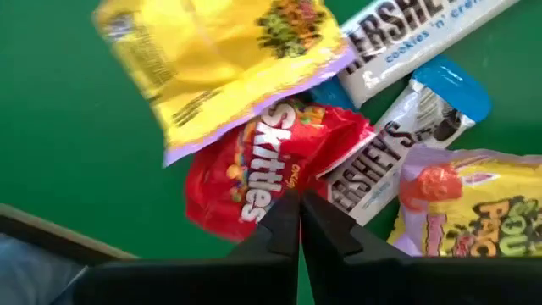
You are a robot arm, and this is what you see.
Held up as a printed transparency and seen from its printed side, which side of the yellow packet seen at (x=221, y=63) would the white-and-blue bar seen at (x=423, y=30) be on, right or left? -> right
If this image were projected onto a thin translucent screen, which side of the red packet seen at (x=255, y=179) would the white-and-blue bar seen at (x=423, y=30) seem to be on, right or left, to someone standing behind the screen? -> left
